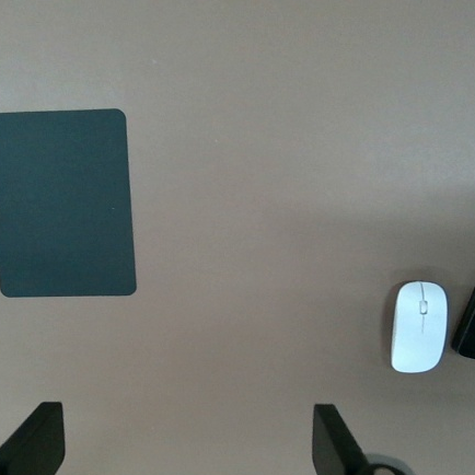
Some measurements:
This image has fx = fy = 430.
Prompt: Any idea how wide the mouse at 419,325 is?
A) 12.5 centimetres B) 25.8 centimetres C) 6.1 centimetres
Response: C

